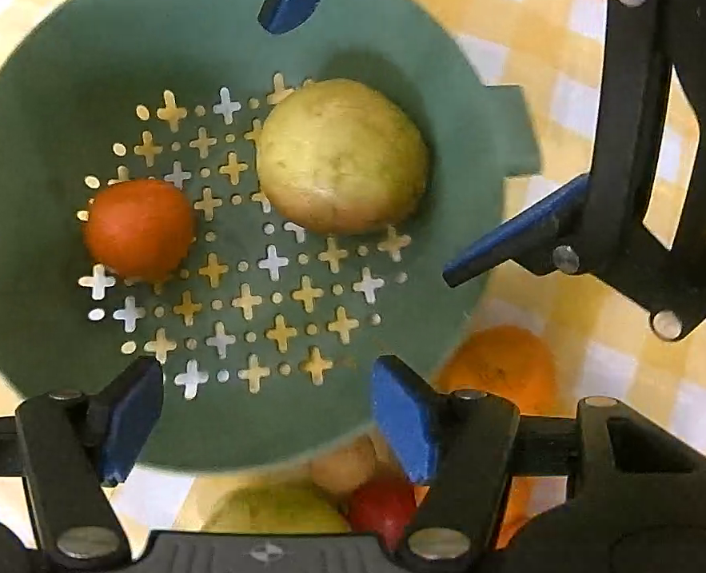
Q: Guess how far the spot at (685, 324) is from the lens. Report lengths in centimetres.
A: About 11.5 centimetres
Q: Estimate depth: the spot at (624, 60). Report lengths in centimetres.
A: About 8.9 centimetres
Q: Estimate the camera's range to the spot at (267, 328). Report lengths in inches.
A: About 10.0 inches
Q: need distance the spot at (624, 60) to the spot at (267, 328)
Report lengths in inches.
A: About 7.6 inches
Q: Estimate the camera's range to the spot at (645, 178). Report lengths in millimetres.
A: About 102 millimetres
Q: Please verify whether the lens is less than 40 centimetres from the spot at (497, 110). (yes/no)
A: Yes
